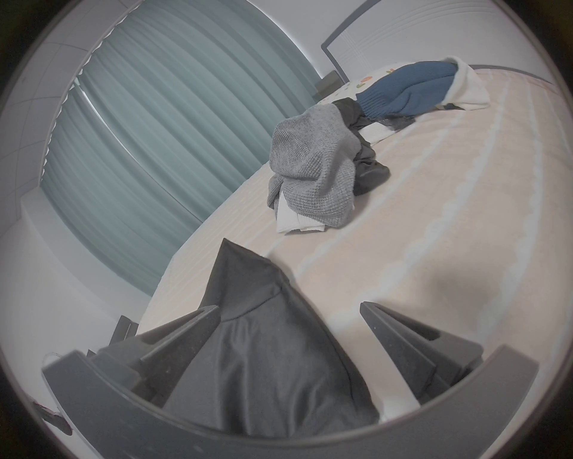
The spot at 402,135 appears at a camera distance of 8.5 in.
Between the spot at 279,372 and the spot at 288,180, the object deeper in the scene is the spot at 288,180.
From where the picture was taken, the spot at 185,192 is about 48.2 in away.
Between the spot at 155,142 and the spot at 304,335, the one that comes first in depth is the spot at 304,335.
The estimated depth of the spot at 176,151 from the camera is 40.8 in.
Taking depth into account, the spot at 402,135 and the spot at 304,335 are 13.5 in apart.
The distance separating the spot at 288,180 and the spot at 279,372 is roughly 8.9 in.
